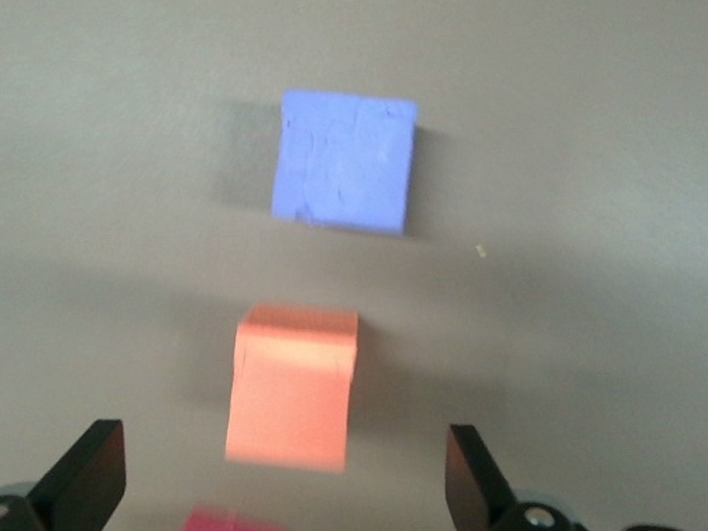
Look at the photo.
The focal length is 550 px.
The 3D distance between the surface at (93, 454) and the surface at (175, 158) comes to 21.1 centimeters.
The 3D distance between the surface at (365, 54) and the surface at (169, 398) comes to 23.0 centimeters.
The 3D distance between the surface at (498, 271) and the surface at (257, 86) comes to 17.1 centimeters.
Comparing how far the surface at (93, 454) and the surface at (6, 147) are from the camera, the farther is the surface at (6, 147).
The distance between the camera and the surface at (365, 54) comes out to 29.8 centimeters.
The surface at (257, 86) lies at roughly 30.0 centimeters from the camera.
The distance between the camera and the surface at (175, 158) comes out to 30.5 centimeters.
